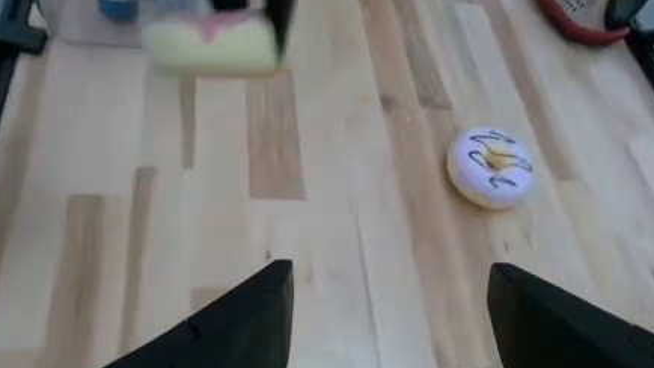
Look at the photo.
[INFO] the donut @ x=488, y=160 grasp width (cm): 8
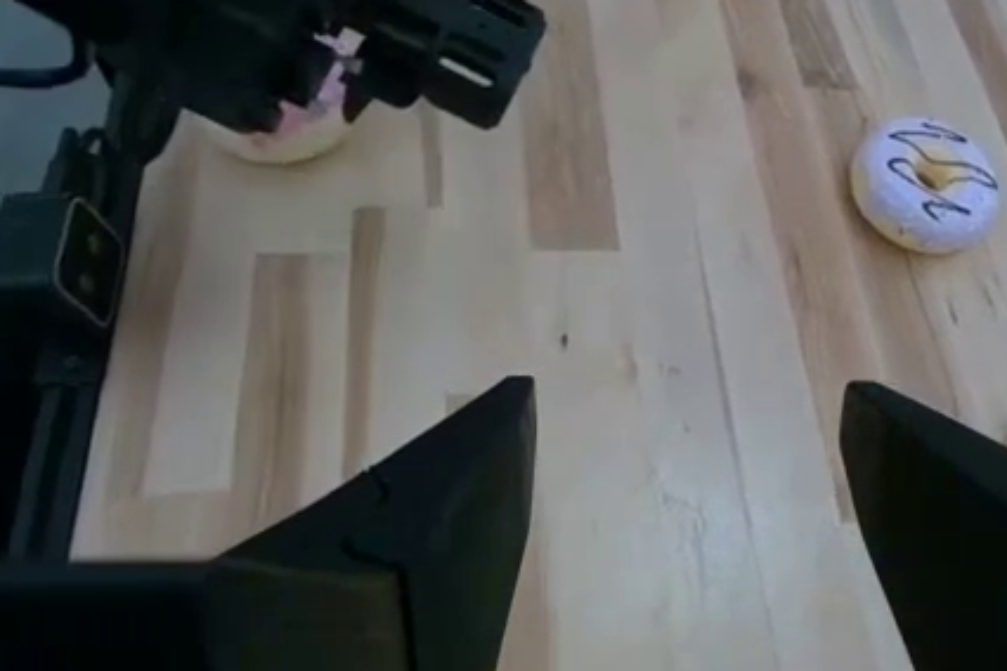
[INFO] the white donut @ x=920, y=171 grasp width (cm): 8
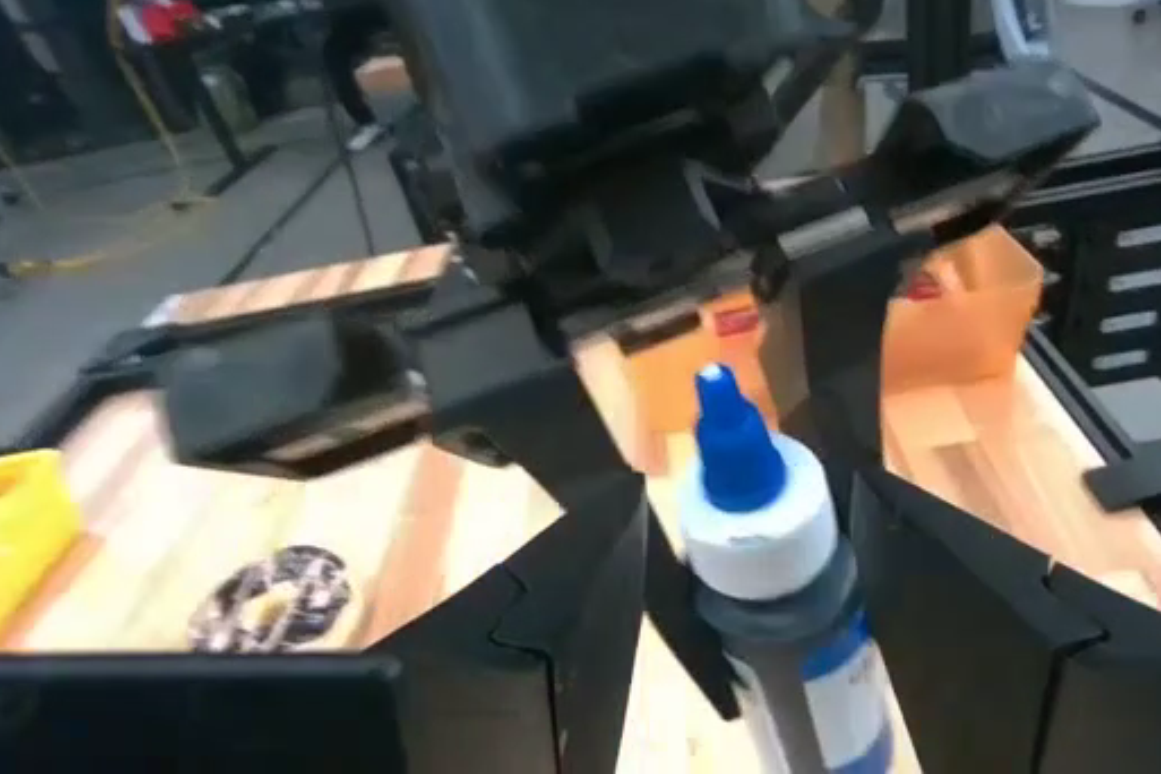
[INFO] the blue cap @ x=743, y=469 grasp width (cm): 1
